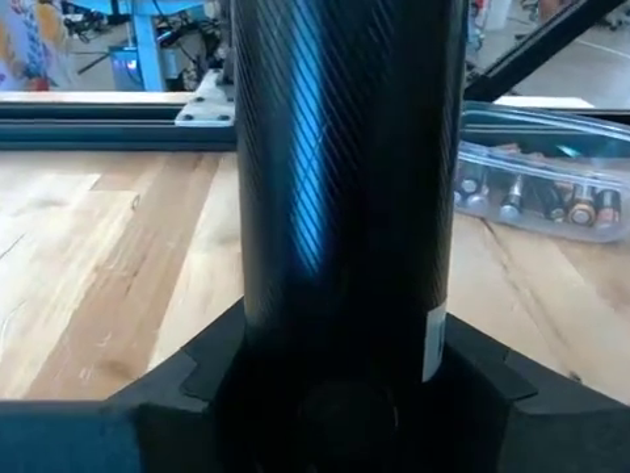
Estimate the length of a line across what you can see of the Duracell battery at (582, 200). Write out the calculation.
Real size: about 2.4 cm
Endpoints: (582, 185), (582, 225)
Size in pixels = 225 - 185 = 40 px
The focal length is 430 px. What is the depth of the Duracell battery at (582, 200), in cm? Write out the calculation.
Distance = focal length * real size / size in pixels = 430 * 2.4 / 40 = 25.8 cm
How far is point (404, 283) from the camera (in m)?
0.066
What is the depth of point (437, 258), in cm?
6.9
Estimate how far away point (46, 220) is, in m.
0.278
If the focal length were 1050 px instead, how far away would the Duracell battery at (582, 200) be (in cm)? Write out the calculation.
Distance = focal length * real size / size in pixels = 1050 * 2.4 / 40 = 63.0 cm
